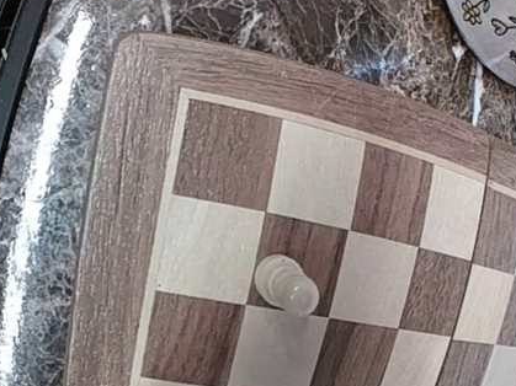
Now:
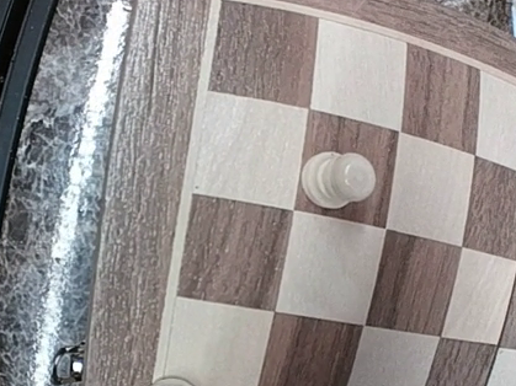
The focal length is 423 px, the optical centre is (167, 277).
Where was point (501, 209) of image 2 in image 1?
[439, 293]
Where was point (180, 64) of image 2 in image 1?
[146, 167]
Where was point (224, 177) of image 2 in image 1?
[184, 276]
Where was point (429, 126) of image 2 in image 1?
[377, 222]
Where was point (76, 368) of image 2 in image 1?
out of view
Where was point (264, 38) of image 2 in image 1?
[228, 141]
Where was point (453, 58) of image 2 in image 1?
[409, 154]
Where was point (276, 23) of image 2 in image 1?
[241, 125]
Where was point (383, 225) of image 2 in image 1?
[326, 315]
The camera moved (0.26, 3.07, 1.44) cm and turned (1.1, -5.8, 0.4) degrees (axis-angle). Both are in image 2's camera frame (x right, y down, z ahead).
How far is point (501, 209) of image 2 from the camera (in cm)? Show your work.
In image 1: (439, 293)
Lens distortion: too large to triangulate
Depth by eye ≈ 11.0 cm
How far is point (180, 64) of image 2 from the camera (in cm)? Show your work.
In image 1: (146, 167)
Lens distortion: too large to triangulate
Depth by eye ≈ 11.2 cm
